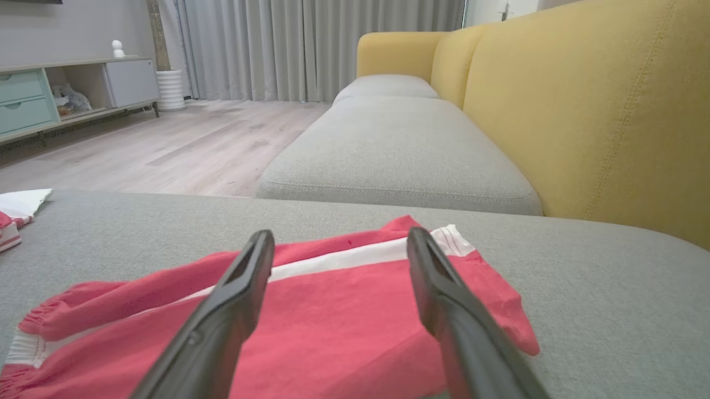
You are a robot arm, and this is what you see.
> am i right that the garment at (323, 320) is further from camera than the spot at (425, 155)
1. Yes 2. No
2.
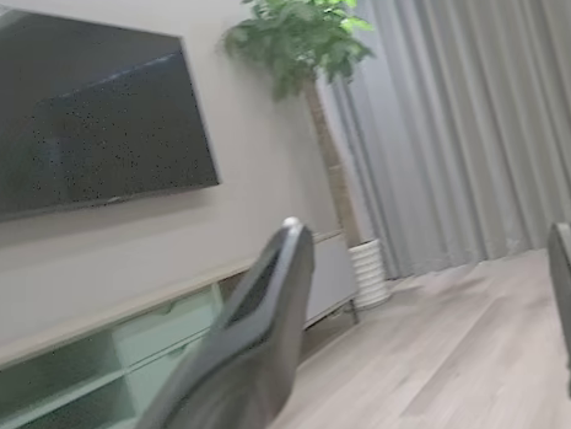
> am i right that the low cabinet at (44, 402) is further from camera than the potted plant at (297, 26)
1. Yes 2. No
2.
